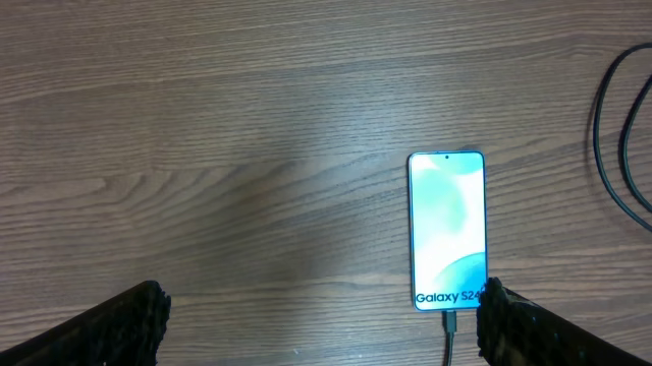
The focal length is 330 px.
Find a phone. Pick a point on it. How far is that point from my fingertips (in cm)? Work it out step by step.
Where the fingertips would meet: pixel (323, 300), depth ~ 9.5 cm
Phone: pixel (444, 172), depth ~ 32.5 cm
Forward = object depth - fingertip depth = 32.5 - 9.5 = 23.0 cm
Right of the fingertips ~ 11.7 cm
Down from the fingertips ~ -4.5 cm
Total distance = sqrt(forward**2 + right**2 + down**2) = sqrt(23.0**2 + 11.7**2 + (-4.5)**2) = 26.2 cm
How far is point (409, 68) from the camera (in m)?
0.33
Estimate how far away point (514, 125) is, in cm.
33.5
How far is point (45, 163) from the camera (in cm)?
32.1
